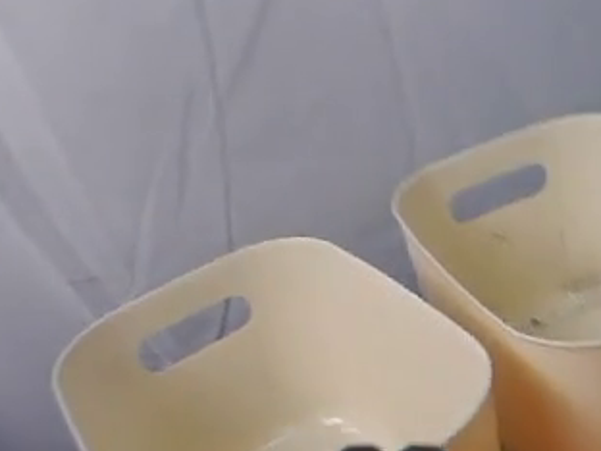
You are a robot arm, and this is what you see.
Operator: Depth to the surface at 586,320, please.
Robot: 0.675 m.
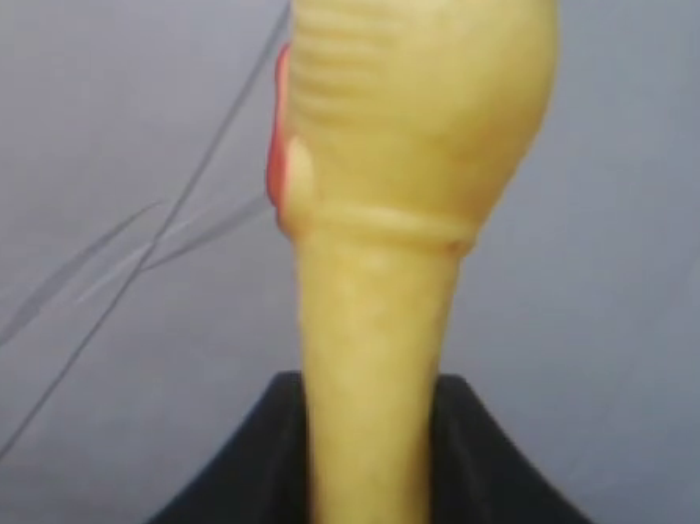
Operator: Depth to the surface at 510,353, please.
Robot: 0.526 m.
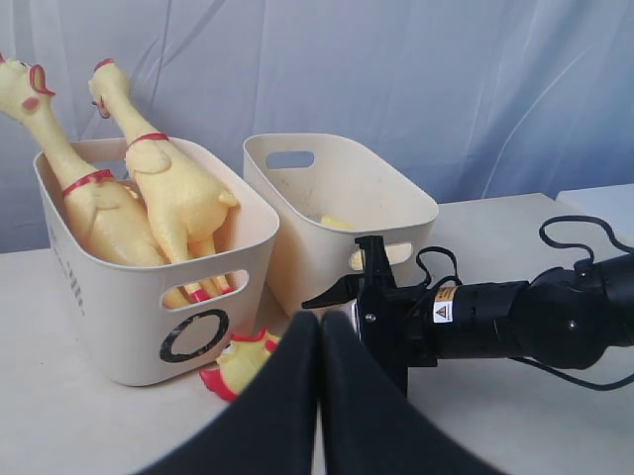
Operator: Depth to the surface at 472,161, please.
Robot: 1.049 m.
